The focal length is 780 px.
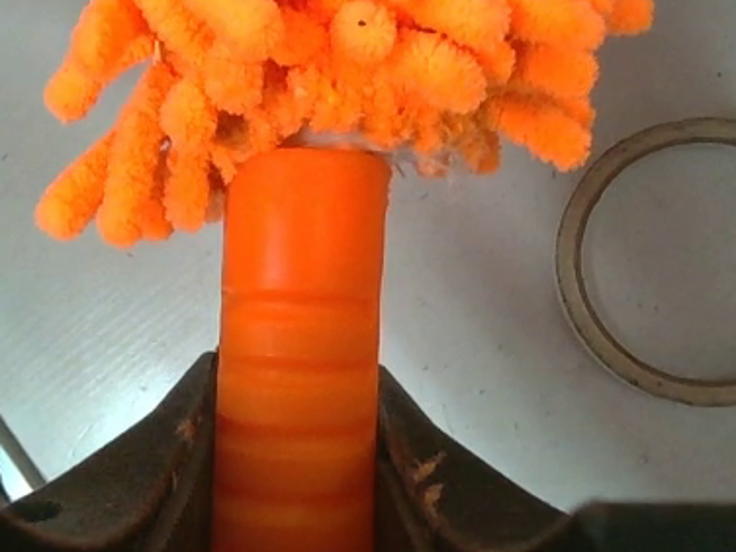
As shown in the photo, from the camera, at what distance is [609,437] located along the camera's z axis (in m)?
0.258

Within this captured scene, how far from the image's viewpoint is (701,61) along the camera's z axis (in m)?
0.267

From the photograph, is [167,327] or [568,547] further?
[167,327]

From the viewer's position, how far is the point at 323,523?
10.9 centimetres

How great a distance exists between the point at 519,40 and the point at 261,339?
2.25 inches

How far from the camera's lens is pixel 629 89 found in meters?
0.268

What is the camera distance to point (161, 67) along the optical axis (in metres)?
0.109

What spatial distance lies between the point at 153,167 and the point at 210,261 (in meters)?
0.170

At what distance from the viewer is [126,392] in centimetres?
27.3

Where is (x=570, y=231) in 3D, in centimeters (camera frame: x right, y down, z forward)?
(6.6, -1.4, 26.1)

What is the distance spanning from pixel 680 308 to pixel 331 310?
0.183 m

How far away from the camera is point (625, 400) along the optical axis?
0.850 ft

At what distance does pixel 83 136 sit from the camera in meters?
0.284

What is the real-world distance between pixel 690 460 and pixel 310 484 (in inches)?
7.35

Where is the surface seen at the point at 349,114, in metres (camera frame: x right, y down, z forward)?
(-0.003, -0.022, 0.107)

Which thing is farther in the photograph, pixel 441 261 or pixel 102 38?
pixel 441 261

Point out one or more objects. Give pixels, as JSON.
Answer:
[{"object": "thin ring", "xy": [713, 263]}]

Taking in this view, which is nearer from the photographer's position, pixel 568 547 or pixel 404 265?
pixel 568 547
